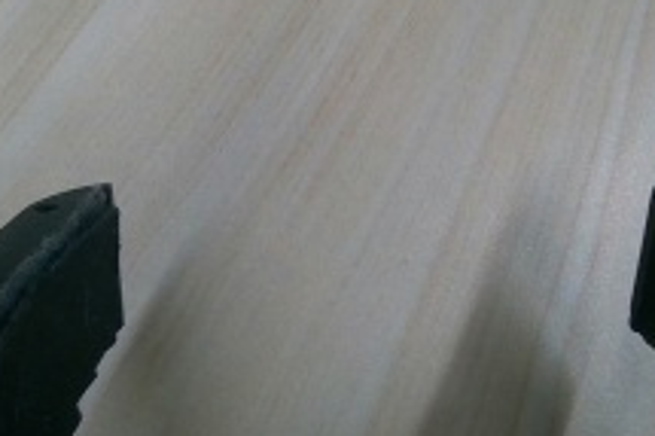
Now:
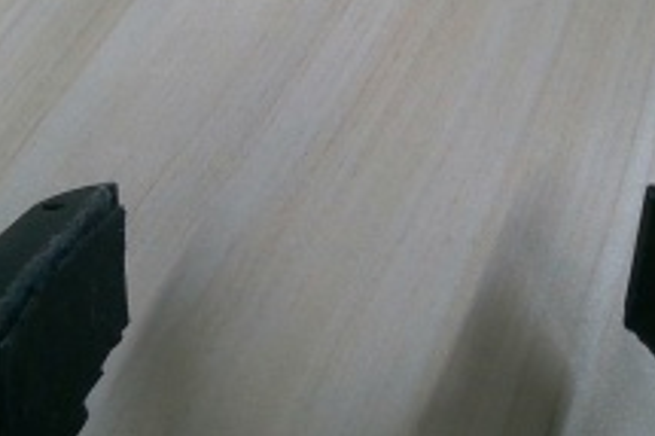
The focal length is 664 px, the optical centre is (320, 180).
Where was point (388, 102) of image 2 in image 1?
[345, 122]
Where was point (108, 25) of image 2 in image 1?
[60, 47]
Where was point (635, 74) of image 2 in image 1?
[594, 92]
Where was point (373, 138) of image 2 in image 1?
[329, 159]
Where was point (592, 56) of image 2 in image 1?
[551, 74]
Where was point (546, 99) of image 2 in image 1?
[505, 117]
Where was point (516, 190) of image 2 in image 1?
[474, 211]
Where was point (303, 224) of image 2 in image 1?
[256, 248]
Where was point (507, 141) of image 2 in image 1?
[465, 161]
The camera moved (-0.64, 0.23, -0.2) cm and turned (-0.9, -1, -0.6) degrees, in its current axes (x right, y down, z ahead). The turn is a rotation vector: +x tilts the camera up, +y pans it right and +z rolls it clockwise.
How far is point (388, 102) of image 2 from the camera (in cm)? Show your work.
Match in image 1: (345, 122)
Lens distortion: small
Corrected for the turn = (345, 122) rotated by (0.9, 1, 0.6) degrees = (357, 112)
Shift in x = 357 - 388 = -31 px
Pixels from centre = 357 - 320 = 37 px
Depth = (focal length × move right - pixels from centre × move ahead) / shift = (664 × (-0.64) - 37 × (-0.2)) / (-31) = (-424.96 - (-7.4)) / (-31) = -417.56 / (-31) = 13.5 cm
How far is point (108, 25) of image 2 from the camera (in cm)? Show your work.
Match in image 1: (60, 47)
Lens distortion: small
Corrected for the turn = (60, 47) rotated by (0.9, 1, 0.6) degrees = (74, 34)
Shift in x = 74 - 108 = -34 px
Pixels from centre = 74 - 320 = -246 px
Depth = (focal length × move right - pixels from centre × move ahead) / shift = (664 × (-0.64) - (-246) × (-0.2)) / (-34) = (-424.96 - 49.2) / (-34) = -474.16 / (-34) = 13.9 cm
